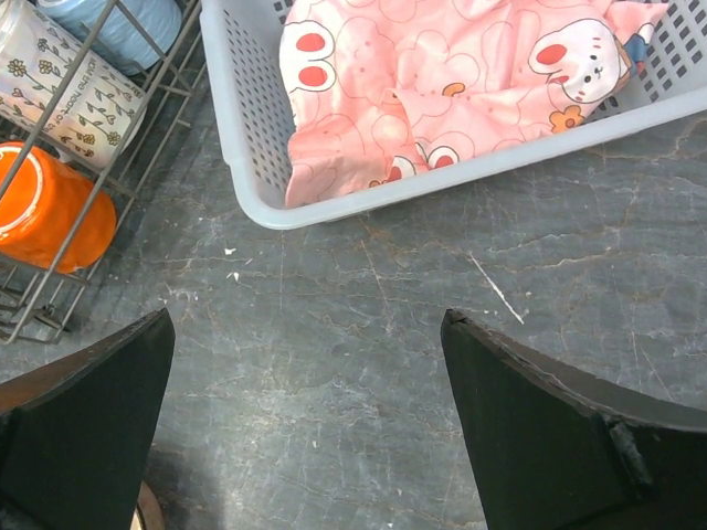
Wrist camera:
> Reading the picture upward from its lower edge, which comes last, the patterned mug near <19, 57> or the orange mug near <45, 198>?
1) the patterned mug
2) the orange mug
1
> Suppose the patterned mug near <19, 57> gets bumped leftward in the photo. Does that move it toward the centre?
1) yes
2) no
2
